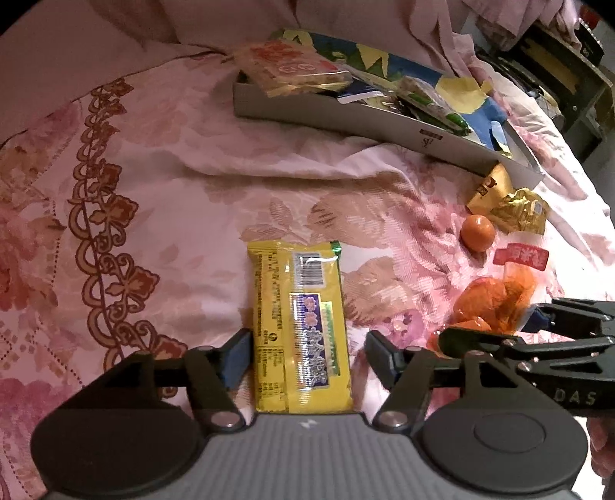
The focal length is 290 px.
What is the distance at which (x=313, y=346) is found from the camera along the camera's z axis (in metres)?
0.15

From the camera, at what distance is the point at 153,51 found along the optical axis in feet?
0.84

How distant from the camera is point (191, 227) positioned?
171 millimetres

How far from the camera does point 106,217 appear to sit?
0.15 meters

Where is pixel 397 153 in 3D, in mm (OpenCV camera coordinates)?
(82, -108, 246)

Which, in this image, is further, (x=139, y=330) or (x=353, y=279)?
(x=353, y=279)

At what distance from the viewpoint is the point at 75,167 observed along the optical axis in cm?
16.8

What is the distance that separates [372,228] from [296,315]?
0.09m

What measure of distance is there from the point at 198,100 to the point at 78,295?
0.20 meters

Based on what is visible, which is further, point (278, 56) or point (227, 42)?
point (227, 42)

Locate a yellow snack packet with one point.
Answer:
[302, 327]

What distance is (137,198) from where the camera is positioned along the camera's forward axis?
164 mm

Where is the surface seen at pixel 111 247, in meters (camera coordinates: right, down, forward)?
(-0.126, -0.013, 0.149)

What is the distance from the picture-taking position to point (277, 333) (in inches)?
5.87

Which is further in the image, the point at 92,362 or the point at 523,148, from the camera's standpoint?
the point at 523,148

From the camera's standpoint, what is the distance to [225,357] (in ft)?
0.35

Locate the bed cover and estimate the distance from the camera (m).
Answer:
(161, 184), 0.174 m

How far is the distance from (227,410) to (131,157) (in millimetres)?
194

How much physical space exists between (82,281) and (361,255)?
0.611 ft
